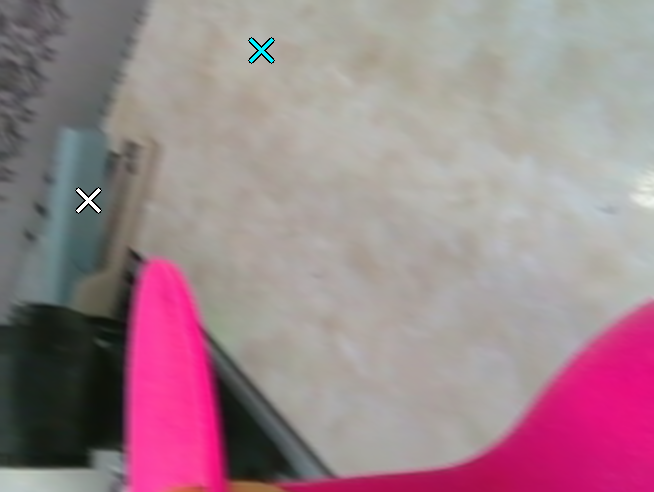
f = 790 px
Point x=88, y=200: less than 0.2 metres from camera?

No

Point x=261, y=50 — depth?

0.507 metres

